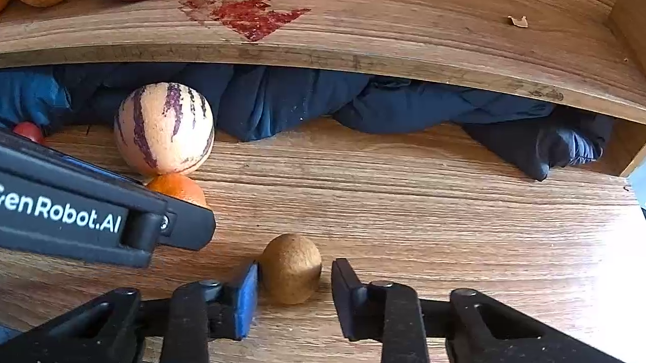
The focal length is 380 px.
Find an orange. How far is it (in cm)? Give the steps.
Position in the image: (175, 184)
Edge pixels: (154, 178), (204, 194)
Apparent span = √((204 − 154)² + (194 − 178)²) = 52 px
Actual span ≈ 2.4 cm
Distance from the camera = focal length × actual span ÷ apparent span = 380 × 2.4 ÷ 52 = 17.5 cm
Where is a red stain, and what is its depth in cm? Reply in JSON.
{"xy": [252, 18], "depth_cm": 17.6}
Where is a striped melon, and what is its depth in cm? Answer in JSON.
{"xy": [164, 124], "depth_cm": 16.4}
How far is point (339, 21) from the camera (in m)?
0.177
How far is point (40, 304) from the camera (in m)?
0.149
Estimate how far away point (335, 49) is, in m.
0.164
